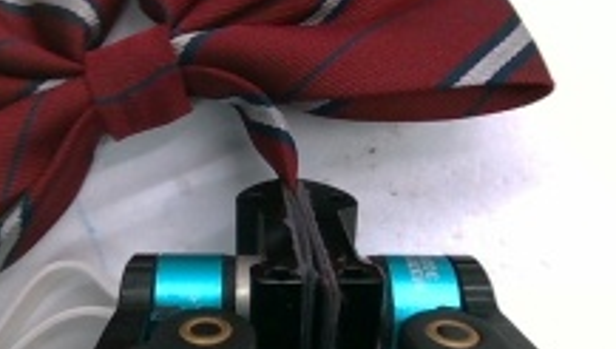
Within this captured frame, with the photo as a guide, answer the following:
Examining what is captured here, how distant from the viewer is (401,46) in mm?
107

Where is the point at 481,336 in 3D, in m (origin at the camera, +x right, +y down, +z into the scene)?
(0.020, 0.019, 0.073)

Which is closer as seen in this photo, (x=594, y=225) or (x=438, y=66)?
(x=438, y=66)

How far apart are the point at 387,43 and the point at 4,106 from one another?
0.224 feet

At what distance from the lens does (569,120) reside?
5.10 inches

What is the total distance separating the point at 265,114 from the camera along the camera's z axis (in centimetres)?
9.9

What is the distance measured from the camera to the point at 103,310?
0.111 metres

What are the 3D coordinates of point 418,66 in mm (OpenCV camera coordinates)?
(18, -18, 105)

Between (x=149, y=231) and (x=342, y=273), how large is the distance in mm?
50

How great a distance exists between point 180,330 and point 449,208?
69 mm

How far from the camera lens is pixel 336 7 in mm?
118

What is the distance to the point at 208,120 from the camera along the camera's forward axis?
12.0cm

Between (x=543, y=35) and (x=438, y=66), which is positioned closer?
(x=438, y=66)

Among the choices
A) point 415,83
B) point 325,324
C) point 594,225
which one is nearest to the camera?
point 325,324

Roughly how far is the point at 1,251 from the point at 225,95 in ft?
0.160

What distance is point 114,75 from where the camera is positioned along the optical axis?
0.348 feet

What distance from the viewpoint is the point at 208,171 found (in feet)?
0.388

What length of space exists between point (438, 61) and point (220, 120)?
4.2 centimetres

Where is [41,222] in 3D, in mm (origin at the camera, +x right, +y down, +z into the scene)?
(-49, 9, 108)

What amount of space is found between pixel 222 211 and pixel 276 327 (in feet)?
0.143

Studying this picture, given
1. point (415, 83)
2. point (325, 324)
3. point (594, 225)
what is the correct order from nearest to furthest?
point (325, 324), point (415, 83), point (594, 225)

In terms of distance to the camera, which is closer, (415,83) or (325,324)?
(325,324)

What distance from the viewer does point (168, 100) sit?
10.9 centimetres
